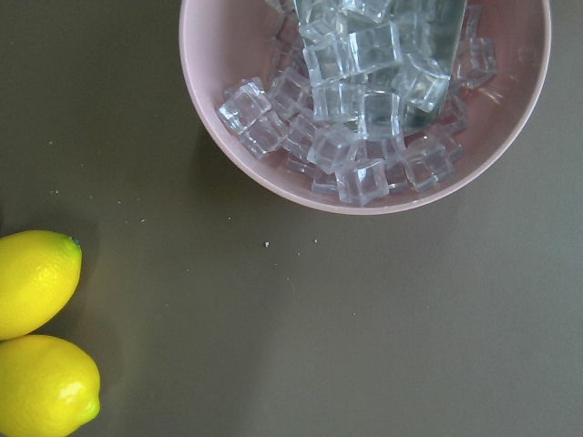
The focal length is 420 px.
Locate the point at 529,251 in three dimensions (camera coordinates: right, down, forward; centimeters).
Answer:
(17.6, 2.6, 31.2)

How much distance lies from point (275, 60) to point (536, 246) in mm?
235

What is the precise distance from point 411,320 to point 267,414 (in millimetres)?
131

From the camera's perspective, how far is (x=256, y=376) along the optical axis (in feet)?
1.053

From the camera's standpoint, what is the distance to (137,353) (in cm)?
32.7

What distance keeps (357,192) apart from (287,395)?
0.567 feet

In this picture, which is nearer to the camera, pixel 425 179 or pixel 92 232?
pixel 425 179

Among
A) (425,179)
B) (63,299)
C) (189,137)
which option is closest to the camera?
(425,179)

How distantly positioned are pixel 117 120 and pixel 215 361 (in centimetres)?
20.4

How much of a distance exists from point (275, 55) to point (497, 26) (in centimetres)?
14.6

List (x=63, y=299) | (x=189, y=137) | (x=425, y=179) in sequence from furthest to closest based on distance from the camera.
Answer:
(x=189, y=137), (x=63, y=299), (x=425, y=179)

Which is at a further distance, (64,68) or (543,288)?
(64,68)

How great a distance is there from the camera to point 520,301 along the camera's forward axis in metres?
0.311

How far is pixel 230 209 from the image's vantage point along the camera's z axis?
0.325m

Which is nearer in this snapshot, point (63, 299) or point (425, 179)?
point (425, 179)

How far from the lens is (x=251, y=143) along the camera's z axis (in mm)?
266

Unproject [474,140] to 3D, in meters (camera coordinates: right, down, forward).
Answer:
(0.110, -0.046, 0.255)

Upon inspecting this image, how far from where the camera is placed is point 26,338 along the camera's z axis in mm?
291

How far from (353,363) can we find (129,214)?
20.7cm

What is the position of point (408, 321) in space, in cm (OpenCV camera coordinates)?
(8.7, 7.9, 31.6)

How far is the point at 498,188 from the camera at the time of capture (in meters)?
0.314

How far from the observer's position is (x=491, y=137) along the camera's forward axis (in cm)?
23.9

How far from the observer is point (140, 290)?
0.328 m
